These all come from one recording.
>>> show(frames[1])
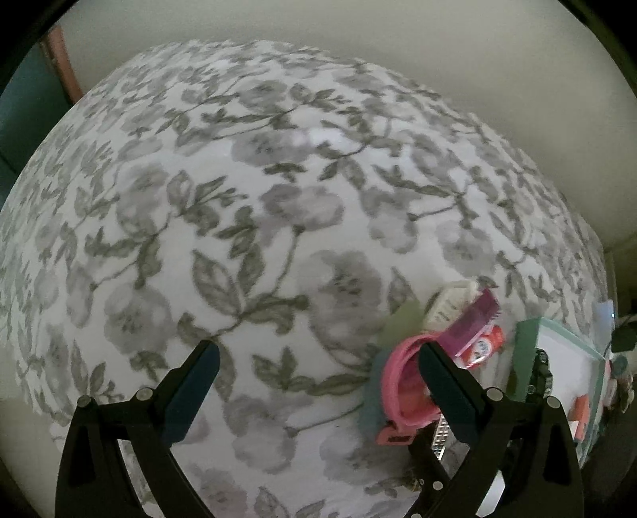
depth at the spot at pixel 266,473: 5.1 in
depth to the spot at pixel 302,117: 8.9 in
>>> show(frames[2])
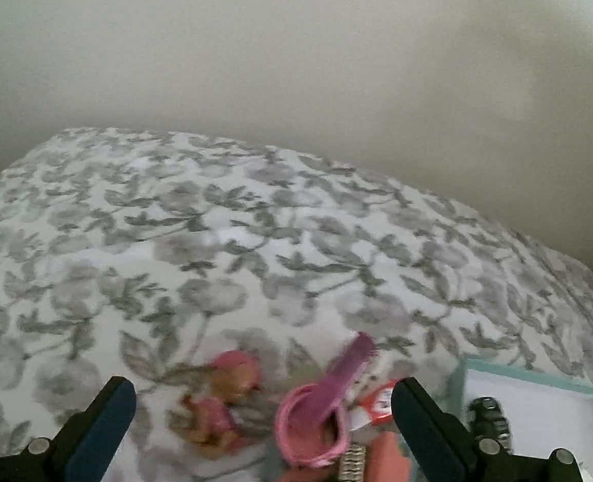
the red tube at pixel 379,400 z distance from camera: 8.3 in
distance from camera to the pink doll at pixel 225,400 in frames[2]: 7.7 in
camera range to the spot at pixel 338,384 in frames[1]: 6.2 in
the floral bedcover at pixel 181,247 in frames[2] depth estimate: 12.8 in
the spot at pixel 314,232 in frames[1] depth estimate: 7.4 in
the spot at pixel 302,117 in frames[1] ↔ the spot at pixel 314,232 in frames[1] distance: 5.6 in
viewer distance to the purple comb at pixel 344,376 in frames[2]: 7.7 in
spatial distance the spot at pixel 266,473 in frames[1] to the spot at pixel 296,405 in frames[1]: 2.4 in
